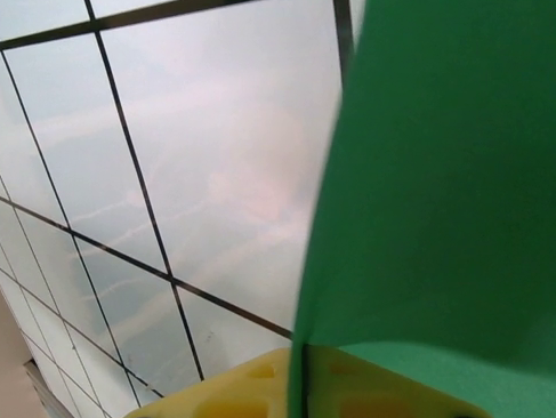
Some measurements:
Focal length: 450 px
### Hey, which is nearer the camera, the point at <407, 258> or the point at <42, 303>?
The point at <407, 258> is closer.

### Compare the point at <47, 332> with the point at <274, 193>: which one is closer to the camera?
The point at <274, 193> is nearer.

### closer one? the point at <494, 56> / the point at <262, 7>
It looks like the point at <494, 56> is nearer.

